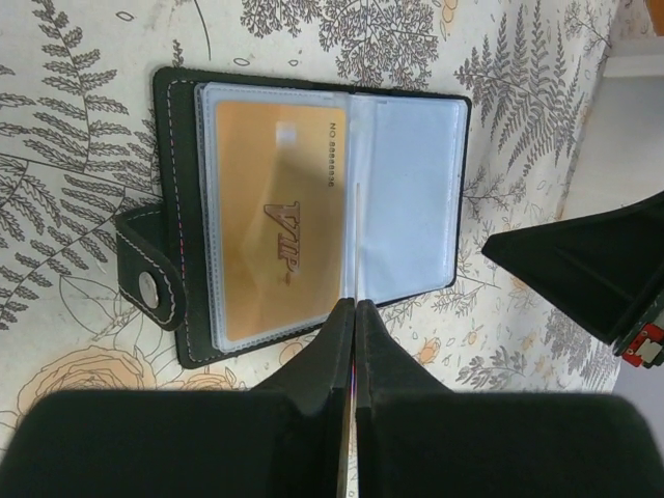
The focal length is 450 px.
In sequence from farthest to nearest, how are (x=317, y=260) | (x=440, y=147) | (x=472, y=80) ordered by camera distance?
(x=472, y=80) > (x=440, y=147) > (x=317, y=260)

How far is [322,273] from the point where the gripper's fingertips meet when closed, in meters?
0.043

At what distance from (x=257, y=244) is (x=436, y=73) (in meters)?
0.126

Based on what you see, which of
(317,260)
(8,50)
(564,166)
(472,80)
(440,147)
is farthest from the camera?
(564,166)

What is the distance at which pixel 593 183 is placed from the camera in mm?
326

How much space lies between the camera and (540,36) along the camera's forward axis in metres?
0.266

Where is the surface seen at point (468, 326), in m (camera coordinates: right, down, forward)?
(0.091, 0.052, 0.292)

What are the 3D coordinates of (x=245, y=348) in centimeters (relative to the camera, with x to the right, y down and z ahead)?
(-3.3, 3.9, 17.6)

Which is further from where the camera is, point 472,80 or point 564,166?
point 564,166

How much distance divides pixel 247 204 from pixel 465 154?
13.0 centimetres

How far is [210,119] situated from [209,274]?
52 mm

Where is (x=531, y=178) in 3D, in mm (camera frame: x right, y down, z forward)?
(138, -48, 299)

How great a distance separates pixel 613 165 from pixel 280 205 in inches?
10.84

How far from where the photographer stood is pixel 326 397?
2.87 inches

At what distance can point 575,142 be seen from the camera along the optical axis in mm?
329

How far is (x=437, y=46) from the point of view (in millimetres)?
213

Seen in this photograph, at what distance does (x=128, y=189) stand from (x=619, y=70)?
0.352m

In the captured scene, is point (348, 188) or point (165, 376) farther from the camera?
point (348, 188)

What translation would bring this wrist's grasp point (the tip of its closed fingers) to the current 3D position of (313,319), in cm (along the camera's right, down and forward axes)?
(-1.6, 1.0, 4.4)

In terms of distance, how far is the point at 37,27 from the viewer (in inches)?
4.77

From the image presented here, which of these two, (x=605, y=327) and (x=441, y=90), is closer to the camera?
(x=605, y=327)

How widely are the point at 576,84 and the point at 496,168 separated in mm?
109

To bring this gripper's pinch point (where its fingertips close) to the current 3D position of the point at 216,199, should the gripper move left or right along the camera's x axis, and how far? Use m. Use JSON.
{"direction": "left", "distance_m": 0.047}

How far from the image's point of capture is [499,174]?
273 mm

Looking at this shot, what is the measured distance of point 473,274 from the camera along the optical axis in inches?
11.09

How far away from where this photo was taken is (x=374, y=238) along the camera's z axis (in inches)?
8.04

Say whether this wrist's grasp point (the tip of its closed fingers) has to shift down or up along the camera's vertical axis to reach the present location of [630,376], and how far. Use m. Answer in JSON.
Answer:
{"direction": "down", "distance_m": 0.162}
